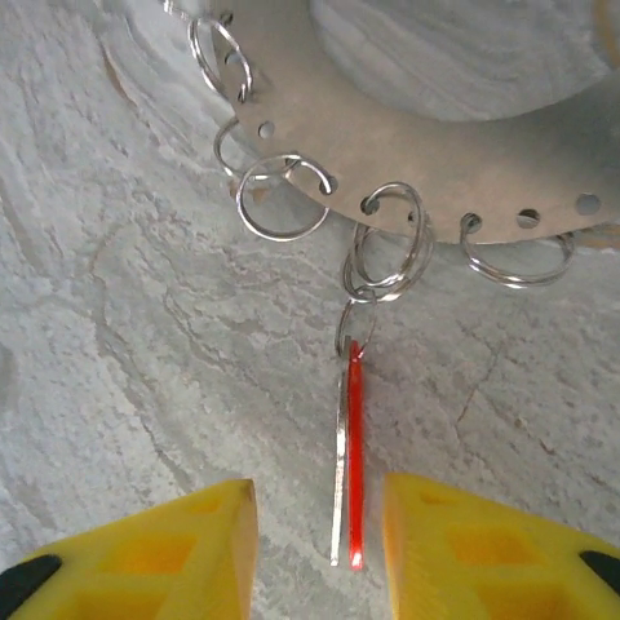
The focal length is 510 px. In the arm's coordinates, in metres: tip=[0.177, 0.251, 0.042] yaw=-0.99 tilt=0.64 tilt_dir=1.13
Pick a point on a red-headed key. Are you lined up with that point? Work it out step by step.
Red-headed key: at (354, 371)
Going straight down, the gripper lands at: (360, 470)
Error right in the image ≈ 0.000 m
Error up in the image ≈ 0.023 m
Image right, in the arm's axes = (cos(yaw), sin(yaw)) = (cos(-0.99), sin(-0.99)) = (0.549, -0.836)
Image up, in the arm's axes = (-sin(yaw), cos(yaw)) = (0.836, 0.549)
Move = error right × image right + error up × image up = 0.000 × (0.549, -0.836) + 0.023 × (0.836, 0.549) = (0.019, 0.013) m
New position = tip + move = (0.177, 0.251) + (0.019, 0.013) = (0.196, 0.264) m
Distance to move = √(0.019² + 0.013²) = 0.023 m
Lined up (within 0.02 m)? 0.023 ≥ 0.02, so no
